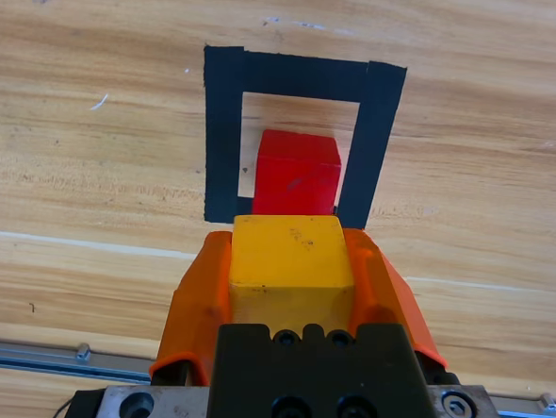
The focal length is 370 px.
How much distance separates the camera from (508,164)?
0.211 metres

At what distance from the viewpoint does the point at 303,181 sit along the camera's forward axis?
0.574 feet

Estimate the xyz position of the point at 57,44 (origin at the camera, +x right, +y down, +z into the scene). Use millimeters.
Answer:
(-114, -85, 190)

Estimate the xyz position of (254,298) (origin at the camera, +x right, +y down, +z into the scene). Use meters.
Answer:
(-0.008, 0.030, 0.122)

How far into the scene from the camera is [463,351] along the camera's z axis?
285mm

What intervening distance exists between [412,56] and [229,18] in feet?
0.301

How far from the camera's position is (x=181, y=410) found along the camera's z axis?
2.90 inches

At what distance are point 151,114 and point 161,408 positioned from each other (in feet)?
0.551

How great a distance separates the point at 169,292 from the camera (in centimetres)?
26.9

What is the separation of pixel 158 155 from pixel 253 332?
16.3 cm

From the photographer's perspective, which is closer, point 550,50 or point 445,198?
point 550,50

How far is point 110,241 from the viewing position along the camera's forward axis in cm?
24.8

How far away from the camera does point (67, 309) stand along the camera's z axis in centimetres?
28.2

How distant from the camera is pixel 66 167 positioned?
223mm

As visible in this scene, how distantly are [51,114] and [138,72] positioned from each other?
0.059m

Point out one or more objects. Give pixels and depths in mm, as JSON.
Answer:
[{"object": "rectangular block", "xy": [296, 175], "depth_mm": 174}]

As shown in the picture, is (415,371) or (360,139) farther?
(360,139)
